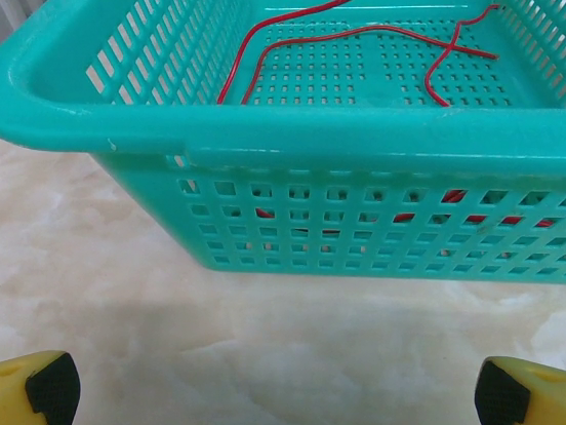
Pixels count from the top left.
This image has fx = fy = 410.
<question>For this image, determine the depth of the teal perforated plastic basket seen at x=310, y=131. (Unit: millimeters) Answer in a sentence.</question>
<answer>The teal perforated plastic basket seen at x=310, y=131 lies at roughly 79mm from the camera.</answer>
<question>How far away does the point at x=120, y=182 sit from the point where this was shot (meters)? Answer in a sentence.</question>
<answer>Measured from the camera, the point at x=120, y=182 is 0.114m away.</answer>
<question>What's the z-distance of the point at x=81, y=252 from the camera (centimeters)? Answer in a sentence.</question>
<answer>Along the camera's viewing axis, the point at x=81, y=252 is 19.4cm out.</answer>
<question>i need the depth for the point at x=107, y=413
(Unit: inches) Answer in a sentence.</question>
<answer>From where the picture was taken, the point at x=107, y=413 is about 5.6in away.</answer>
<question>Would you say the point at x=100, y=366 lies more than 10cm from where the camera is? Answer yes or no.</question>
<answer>Yes</answer>
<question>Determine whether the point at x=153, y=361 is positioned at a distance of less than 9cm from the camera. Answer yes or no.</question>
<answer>No</answer>
